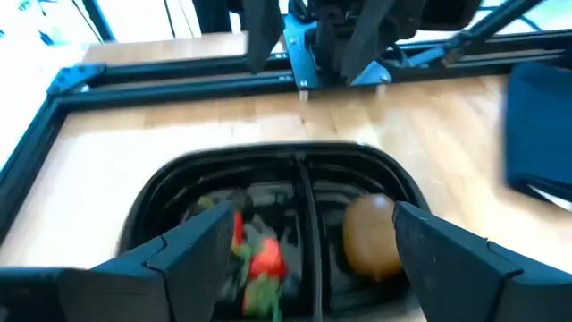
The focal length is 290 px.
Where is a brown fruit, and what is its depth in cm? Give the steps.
Pixel: (370, 247)
Endpoints: (366, 196), (374, 279)
Size in the image = √((374 - 366)² + (279 - 196)²) = 83 px
Actual size ≈ 6.5 cm
Depth = focal length × actual size / size in the image = 290 × 6.5 / 83 = 22.7 cm
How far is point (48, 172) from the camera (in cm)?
31.6
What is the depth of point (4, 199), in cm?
27.5
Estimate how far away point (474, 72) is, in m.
0.41
